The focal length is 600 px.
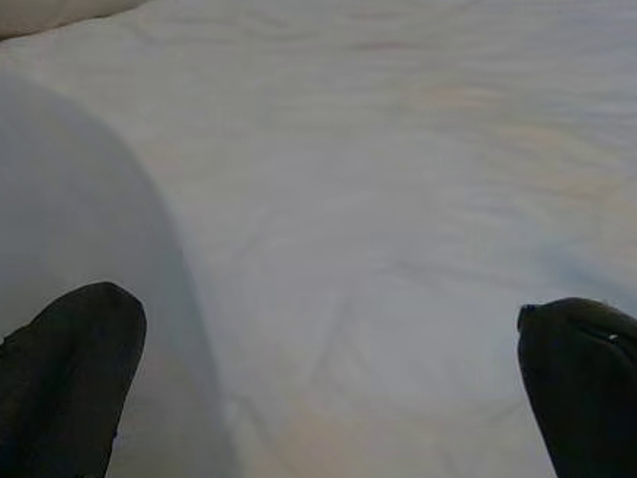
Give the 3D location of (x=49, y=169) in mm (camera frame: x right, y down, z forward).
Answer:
(-121, -31, 265)

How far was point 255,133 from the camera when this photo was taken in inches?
23.36

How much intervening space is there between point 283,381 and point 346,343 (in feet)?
0.144

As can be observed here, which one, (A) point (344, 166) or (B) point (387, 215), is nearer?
(B) point (387, 215)

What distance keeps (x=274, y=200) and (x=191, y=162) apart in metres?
0.116

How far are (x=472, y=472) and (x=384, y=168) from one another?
0.921 feet

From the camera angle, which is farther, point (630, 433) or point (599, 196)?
point (599, 196)

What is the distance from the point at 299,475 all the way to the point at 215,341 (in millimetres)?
106

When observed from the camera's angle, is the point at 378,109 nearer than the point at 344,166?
No

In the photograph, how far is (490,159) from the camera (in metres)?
0.498

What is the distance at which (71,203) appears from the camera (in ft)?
0.837

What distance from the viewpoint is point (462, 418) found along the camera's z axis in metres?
0.303

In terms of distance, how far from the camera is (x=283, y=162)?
535 mm

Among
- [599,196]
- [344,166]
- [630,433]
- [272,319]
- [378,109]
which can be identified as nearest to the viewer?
[630,433]

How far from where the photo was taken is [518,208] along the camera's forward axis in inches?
17.33

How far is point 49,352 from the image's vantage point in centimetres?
7.3

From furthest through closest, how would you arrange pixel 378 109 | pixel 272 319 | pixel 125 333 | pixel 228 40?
pixel 228 40 → pixel 378 109 → pixel 272 319 → pixel 125 333

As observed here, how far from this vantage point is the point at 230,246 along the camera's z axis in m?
0.441

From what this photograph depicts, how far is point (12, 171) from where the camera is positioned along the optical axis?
0.235 metres

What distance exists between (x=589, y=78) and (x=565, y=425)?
58.1 cm

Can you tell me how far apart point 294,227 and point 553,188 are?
191 mm

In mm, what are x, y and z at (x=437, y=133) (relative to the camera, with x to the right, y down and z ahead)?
(104, -93, 547)

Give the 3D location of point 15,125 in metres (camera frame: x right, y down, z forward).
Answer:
(-0.145, -0.054, 0.283)
